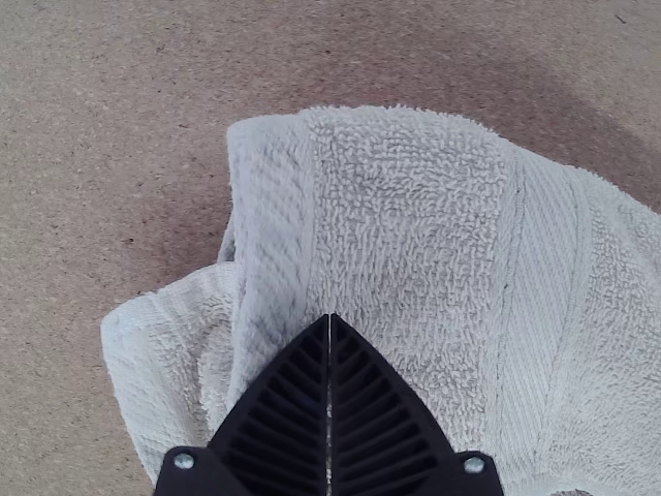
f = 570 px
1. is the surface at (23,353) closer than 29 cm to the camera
Yep.
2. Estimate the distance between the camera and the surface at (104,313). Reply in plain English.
Seen from the camera, the surface at (104,313) lies at a depth of 15.6 cm.
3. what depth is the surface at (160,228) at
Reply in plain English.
From where the picture was taken, the surface at (160,228) is about 16.0 cm away.
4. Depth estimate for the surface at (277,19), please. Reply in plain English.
Looking through the camera, the surface at (277,19) is about 16.8 cm away.
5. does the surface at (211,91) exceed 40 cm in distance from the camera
Nope.
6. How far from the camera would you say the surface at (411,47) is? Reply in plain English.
The distance between the lens and the surface at (411,47) is 17.4 cm.
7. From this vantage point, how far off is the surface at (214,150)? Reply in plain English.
The estimated depth of the surface at (214,150) from the camera is 16.3 cm.
